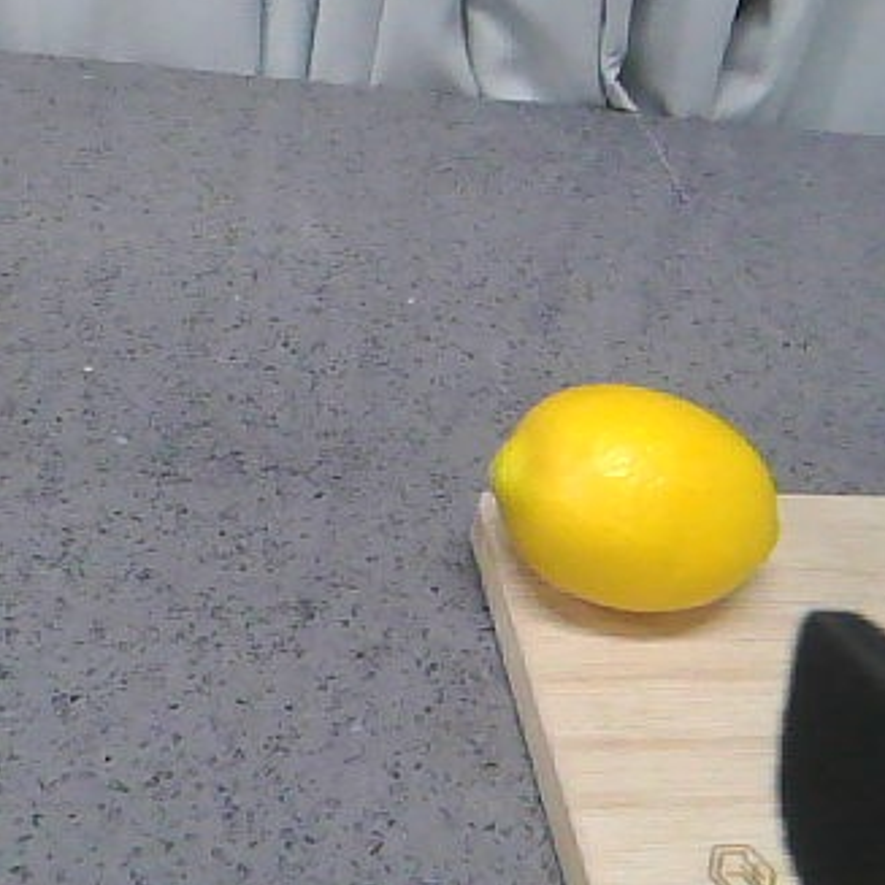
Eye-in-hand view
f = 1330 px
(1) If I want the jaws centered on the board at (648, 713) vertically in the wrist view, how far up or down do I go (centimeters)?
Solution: down 16.2cm
